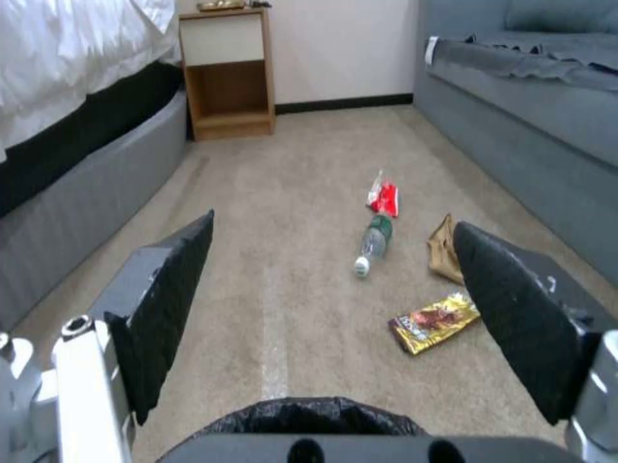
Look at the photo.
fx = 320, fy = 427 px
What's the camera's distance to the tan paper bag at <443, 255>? Approx. 73.2 cm
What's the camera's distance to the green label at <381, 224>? Approx. 77.7 cm
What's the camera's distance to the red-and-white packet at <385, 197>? Approx. 98.5 cm
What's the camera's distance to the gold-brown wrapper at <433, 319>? Approx. 61.4 cm
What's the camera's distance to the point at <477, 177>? Approx. 109.4 cm
